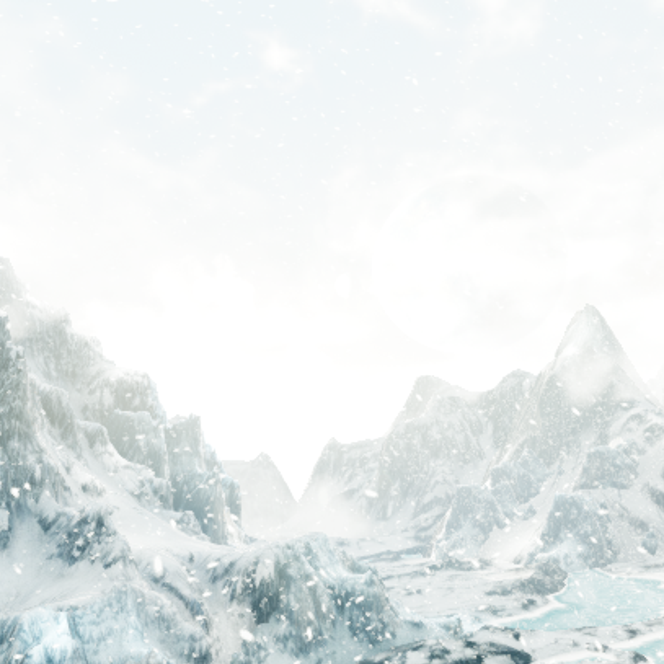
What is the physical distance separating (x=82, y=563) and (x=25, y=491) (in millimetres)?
5868

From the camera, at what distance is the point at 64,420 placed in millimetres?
36199

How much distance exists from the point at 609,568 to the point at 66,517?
131 feet

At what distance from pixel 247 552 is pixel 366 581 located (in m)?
6.09

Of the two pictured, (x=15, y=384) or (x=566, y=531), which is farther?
(x=566, y=531)

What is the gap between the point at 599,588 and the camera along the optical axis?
37.1m

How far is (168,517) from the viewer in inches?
1405

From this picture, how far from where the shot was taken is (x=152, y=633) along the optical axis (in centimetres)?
1993

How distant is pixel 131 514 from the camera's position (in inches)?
1286

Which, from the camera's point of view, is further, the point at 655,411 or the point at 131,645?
the point at 655,411

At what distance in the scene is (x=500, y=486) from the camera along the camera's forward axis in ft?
211

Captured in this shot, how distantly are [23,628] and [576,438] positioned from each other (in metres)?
65.9

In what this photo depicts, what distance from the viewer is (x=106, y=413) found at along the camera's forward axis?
43.3 meters

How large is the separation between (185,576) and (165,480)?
13838mm

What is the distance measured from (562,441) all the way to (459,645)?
53.5 m

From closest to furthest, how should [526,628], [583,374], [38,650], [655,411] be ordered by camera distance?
[38,650], [526,628], [655,411], [583,374]

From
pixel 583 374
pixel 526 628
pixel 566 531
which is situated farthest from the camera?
pixel 583 374

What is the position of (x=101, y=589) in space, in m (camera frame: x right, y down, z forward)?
(-8.23, 9.36, 21.32)

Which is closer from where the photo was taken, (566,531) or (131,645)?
(131,645)

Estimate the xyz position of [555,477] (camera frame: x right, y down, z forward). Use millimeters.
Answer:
(28584, 18170, 64773)

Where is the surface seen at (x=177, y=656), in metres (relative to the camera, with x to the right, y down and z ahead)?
(-5.13, 11.10, 19.88)

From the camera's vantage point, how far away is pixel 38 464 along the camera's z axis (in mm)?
28569

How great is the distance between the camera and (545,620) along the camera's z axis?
95.7 ft
